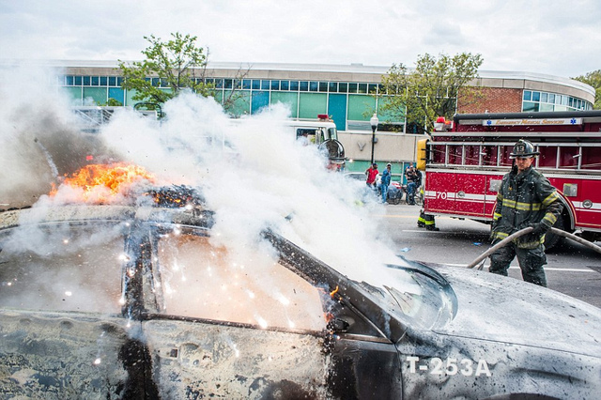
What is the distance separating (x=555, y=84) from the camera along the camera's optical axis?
93.8 feet

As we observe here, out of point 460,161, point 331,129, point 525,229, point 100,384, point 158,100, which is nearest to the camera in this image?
point 100,384

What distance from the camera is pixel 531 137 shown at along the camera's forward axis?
8.27 metres

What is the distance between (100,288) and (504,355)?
1.96 metres

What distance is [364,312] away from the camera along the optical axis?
6.69ft

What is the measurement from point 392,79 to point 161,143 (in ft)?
72.8

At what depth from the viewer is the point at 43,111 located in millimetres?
3816

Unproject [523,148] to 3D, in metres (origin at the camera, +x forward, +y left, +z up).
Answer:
(4.86, -2.57, 0.59)

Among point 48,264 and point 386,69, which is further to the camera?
point 386,69

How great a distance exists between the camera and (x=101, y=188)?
248 cm

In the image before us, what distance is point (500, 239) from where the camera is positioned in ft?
16.7

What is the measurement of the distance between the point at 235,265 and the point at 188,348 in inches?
18.2

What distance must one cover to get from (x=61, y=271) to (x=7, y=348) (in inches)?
15.4

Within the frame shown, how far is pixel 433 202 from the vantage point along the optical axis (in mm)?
9539

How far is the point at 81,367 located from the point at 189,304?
0.53 m

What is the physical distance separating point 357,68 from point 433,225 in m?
20.1

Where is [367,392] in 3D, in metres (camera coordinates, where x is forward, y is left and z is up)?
(1.93, -0.31, -0.88)

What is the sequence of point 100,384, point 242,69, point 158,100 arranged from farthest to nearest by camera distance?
point 242,69, point 158,100, point 100,384

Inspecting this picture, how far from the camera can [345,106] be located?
28359 mm

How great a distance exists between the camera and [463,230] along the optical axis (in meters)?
10.5

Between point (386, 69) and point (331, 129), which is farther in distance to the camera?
point (386, 69)

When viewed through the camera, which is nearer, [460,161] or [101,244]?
[101,244]

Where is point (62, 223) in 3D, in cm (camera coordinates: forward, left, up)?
(218, 123, -12)
